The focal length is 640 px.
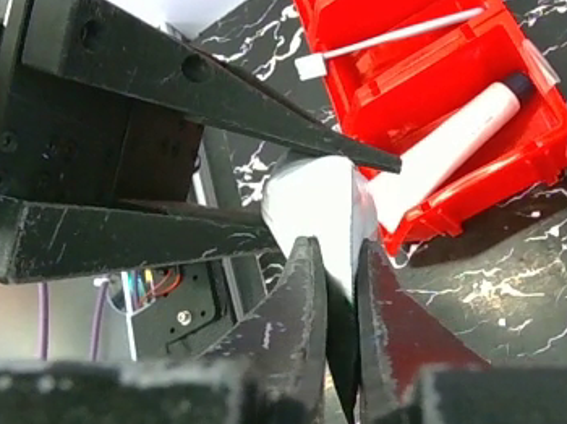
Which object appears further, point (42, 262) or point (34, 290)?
point (34, 290)

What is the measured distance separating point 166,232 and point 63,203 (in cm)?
2.9

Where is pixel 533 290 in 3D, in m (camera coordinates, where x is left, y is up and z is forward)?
(-0.195, -0.061, 0.480)

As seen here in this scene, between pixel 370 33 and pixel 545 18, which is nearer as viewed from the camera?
pixel 545 18

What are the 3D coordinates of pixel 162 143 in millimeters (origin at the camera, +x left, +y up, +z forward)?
(40, 24, 220)

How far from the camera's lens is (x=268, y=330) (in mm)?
92

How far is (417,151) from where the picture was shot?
1.692 ft

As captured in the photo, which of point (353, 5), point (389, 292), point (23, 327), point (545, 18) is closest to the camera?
point (389, 292)

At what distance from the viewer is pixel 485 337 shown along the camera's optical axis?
1.613 feet

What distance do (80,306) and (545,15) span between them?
1.914 feet

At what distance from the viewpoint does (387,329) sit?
0.091 m

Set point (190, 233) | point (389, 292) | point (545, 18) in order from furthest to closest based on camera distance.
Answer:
point (545, 18) → point (190, 233) → point (389, 292)

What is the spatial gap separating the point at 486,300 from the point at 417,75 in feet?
0.631

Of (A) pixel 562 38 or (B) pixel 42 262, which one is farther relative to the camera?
(A) pixel 562 38

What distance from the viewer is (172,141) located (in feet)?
0.740

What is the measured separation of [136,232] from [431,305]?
38.7cm

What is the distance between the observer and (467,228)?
524 mm

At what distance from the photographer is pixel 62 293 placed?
77.8 cm

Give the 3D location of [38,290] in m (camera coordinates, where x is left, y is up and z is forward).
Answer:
(0.292, -0.093, 0.803)

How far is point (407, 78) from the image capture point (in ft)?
1.686

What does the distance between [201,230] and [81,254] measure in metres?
0.035

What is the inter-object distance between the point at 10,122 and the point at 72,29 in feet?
0.091

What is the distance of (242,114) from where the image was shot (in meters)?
0.190
